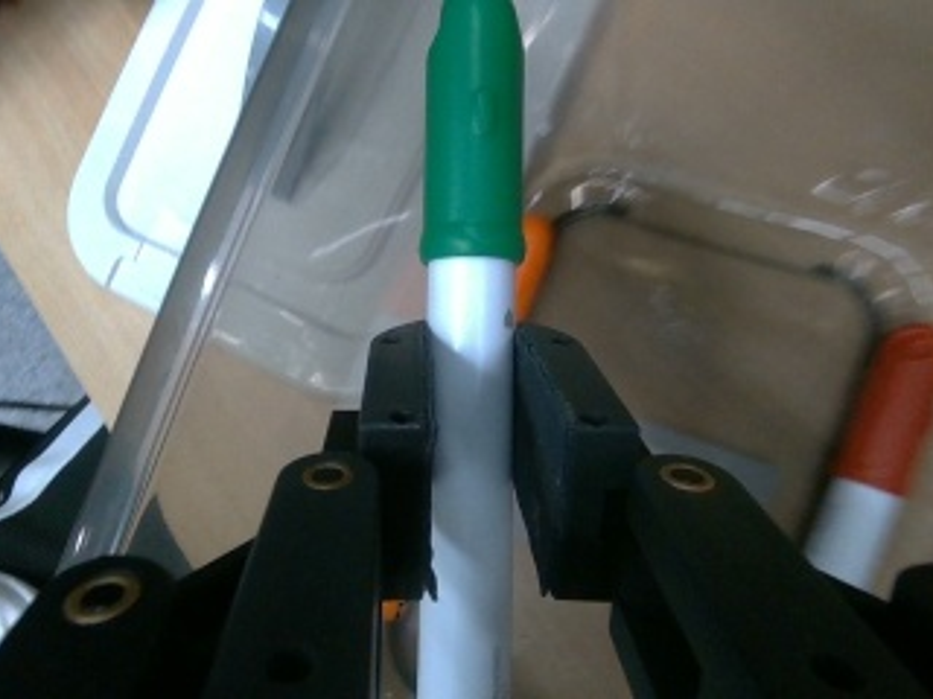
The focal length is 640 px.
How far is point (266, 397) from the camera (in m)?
0.236
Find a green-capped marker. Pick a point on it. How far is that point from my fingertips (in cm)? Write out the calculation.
Where the fingertips would meet: pixel (457, 385), depth ≈ 11.2 cm
Green-capped marker: pixel (473, 71), depth ≈ 9.6 cm
Ahead = object depth - fingertip depth = 9.6 - 11.2 = -1.6 cm
Right of the fingertips ≈ 0.1 cm
Down from the fingertips ≈ -4.9 cm
Straight-line distance = sqrt(ahead^2 + right^2 + down^2) = sqrt((-1.6)^2 + 0.1^2 + (-4.9)^2) = 5.2 cm
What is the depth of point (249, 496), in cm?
23.3
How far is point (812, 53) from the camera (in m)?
0.200
